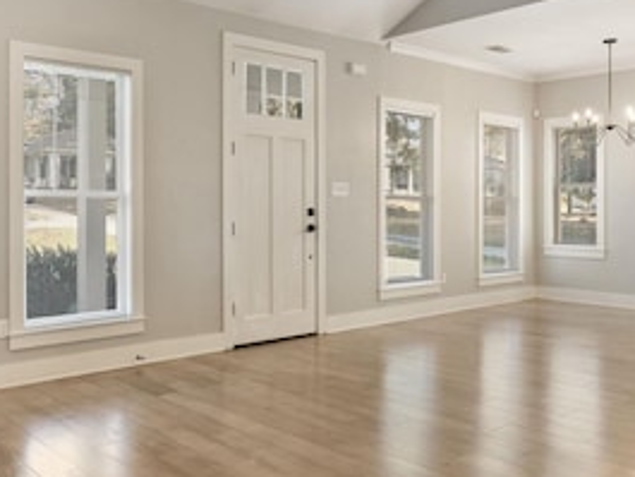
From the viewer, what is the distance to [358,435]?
370 centimetres

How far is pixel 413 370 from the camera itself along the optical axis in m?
5.15

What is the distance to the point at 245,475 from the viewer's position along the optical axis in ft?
10.3

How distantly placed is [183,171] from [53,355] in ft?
5.65

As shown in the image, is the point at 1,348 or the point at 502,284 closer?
the point at 1,348

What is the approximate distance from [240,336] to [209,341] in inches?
12.9

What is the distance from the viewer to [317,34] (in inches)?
255

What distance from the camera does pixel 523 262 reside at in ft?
29.7

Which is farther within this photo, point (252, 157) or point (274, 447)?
point (252, 157)

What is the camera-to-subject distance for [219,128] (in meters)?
5.74

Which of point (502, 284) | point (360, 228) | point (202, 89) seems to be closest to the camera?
point (202, 89)

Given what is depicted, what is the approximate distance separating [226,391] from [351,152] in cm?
313

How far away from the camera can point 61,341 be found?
4.87 metres

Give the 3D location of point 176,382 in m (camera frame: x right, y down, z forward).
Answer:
(-0.99, 0.99, 4.80)

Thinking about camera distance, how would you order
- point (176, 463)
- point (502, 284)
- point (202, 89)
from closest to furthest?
point (176, 463), point (202, 89), point (502, 284)

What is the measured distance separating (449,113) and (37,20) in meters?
4.76

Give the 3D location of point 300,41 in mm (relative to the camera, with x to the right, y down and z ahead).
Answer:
(-164, -1835, 6335)

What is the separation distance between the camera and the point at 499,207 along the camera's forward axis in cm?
885

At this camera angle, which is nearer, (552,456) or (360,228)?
(552,456)

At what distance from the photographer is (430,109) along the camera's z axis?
7.65 m

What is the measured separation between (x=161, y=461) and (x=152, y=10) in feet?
11.5

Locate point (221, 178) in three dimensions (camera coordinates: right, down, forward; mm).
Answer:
(-816, -513, 5773)

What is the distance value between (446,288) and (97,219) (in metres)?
4.24
